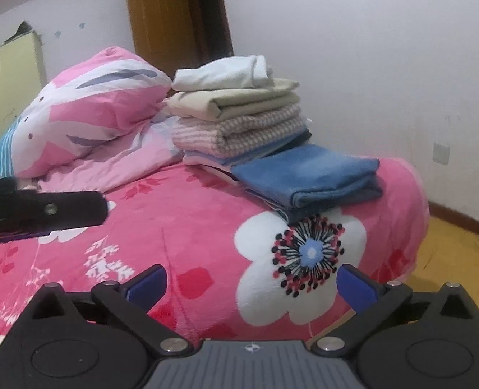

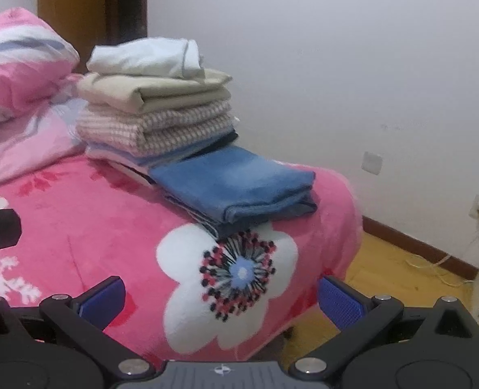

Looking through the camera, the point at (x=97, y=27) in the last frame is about 229 cm away.
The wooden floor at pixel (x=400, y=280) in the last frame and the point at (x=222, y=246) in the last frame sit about 94 cm from each other.
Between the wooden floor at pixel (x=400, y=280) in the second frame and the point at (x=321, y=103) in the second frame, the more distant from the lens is the point at (x=321, y=103) in the second frame.
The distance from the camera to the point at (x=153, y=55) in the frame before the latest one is 228 cm.
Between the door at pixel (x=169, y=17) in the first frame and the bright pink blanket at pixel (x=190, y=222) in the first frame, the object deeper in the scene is the door.
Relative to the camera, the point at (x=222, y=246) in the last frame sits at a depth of 41 cm.
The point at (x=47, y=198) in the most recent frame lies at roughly 51 cm from the camera.
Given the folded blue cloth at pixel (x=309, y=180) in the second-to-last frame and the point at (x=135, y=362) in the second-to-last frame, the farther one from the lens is the folded blue cloth at pixel (x=309, y=180) in the second-to-last frame.
